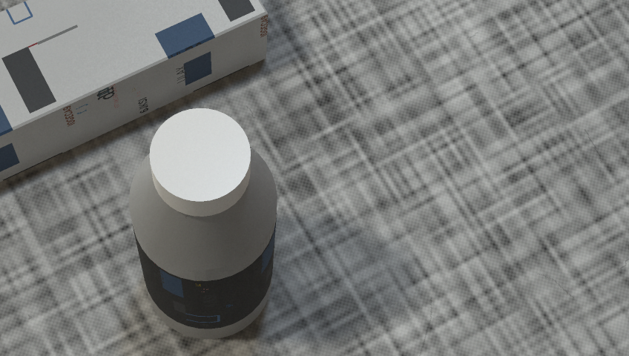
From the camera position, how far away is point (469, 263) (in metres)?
0.529

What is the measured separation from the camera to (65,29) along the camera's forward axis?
1.684 feet

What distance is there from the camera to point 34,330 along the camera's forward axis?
511mm

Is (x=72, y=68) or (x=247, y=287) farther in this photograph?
(x=72, y=68)

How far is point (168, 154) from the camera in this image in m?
0.406

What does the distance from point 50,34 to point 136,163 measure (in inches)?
2.43

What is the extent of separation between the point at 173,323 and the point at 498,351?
12.3cm

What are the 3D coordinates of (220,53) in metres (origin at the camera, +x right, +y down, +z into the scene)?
(-0.036, -0.048, 0.531)

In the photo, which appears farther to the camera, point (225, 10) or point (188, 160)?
point (225, 10)

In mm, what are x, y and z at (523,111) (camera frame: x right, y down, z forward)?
(85, -27, 554)

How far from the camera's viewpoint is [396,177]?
54.1 cm

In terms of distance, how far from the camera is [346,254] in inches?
20.79

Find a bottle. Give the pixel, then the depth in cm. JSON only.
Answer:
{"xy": [205, 225], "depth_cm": 41.9}

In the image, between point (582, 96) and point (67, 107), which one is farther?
point (582, 96)

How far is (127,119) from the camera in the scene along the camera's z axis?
54.0 centimetres

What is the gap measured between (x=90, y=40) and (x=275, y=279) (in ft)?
0.375

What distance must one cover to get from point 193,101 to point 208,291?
0.381ft

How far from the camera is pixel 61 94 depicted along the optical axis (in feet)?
1.652
